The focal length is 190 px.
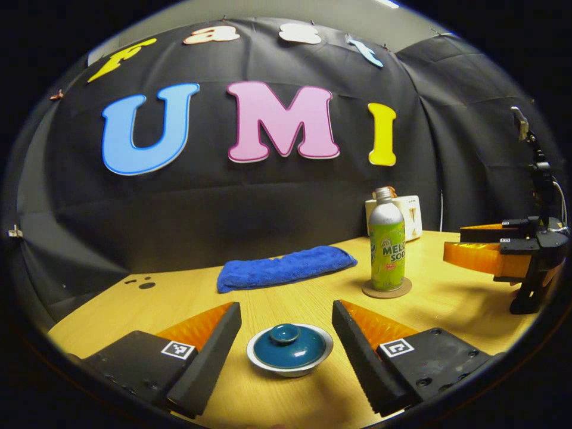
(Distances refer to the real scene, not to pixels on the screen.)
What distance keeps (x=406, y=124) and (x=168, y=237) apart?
3.222ft

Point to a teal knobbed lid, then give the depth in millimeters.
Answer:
(288, 345), 125 millimeters

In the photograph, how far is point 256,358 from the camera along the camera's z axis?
117mm

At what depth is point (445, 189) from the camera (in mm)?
570

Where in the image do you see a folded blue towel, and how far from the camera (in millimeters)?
(285, 268), 440 millimeters

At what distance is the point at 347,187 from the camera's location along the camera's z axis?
0.64 meters

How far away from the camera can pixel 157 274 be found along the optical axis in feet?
1.62

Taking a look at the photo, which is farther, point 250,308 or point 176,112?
point 176,112

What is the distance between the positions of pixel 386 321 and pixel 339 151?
2.033 feet

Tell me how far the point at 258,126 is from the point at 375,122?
0.46m

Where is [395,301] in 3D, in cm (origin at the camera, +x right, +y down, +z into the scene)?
(17.4, 15.3, 23.5)

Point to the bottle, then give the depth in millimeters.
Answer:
(387, 250), 261 millimeters

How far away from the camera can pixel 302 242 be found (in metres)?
0.62

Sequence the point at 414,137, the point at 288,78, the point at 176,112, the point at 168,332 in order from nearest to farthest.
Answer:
the point at 168,332, the point at 176,112, the point at 288,78, the point at 414,137

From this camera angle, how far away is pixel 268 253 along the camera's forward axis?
1.932 ft

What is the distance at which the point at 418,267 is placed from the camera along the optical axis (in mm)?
333

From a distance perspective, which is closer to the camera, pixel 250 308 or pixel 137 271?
pixel 250 308

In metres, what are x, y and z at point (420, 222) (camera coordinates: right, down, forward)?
(0.451, 0.027, 0.525)

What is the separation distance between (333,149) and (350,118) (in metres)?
0.18

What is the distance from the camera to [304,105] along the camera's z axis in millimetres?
537
